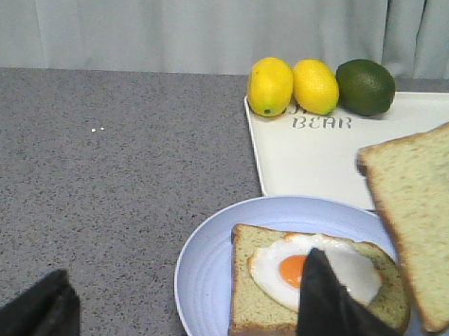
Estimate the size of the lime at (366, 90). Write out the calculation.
Actual size ≈ 7.5 cm
Edge pixels: (366, 59), (366, 115)
Size in the image = 115 − 59 = 56 px
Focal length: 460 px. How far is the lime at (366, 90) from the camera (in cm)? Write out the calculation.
Depth = focal length × actual size ÷ size in the image = 460 × 7.5 ÷ 56 = 61.6 cm
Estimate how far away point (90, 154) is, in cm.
56.0
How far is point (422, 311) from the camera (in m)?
0.255
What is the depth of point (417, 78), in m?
0.758
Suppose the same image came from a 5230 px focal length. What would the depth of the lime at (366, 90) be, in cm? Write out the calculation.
Depth = focal length × actual size ÷ size in the image = 5230 × 7.5 ÷ 56 = 700.4 cm
